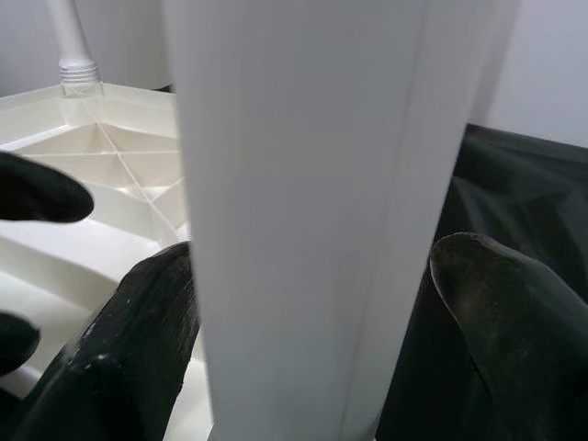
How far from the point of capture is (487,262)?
0.078 m

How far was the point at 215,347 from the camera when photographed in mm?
77

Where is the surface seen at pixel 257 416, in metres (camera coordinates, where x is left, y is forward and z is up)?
(0.008, 0.079, -0.042)

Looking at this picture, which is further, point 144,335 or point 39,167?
point 39,167

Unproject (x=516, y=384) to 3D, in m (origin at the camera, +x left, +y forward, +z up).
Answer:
(-0.038, 0.063, -0.029)

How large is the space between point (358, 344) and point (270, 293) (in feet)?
0.071

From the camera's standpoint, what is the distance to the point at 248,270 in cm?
6.3

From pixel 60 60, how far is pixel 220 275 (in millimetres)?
560

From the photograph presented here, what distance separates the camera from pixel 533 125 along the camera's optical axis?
17.97 inches

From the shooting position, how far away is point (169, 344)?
6.8 cm

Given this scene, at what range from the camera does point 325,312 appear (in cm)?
6.5

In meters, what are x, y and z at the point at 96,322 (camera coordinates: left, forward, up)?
(0.033, 0.063, -0.018)

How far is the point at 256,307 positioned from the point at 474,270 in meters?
0.048

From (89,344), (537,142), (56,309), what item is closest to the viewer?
(89,344)

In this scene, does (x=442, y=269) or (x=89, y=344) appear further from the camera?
(x=442, y=269)

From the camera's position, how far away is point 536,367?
61 millimetres

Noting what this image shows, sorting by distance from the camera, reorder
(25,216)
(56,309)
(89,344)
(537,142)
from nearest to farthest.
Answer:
1. (89,344)
2. (25,216)
3. (56,309)
4. (537,142)

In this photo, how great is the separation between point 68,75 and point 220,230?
0.552 m

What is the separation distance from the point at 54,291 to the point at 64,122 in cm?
35.0

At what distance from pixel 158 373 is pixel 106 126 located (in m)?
0.472

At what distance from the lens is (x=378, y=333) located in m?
0.076

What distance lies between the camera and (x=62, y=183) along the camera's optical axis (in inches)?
5.44
